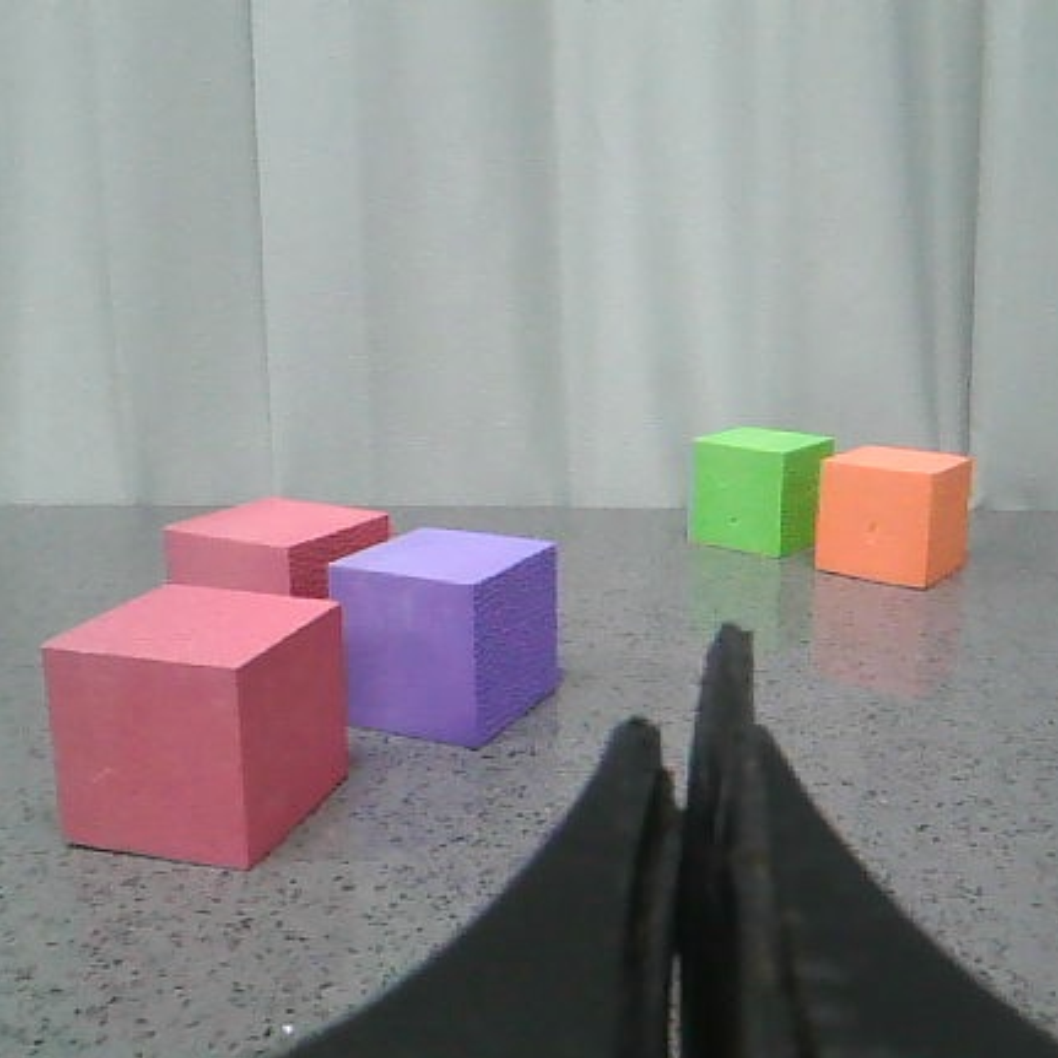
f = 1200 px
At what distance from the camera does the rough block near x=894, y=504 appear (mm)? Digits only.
609
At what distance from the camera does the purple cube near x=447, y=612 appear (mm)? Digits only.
409
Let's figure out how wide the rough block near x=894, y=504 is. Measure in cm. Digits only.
7.7
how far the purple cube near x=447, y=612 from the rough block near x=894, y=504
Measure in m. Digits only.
0.274
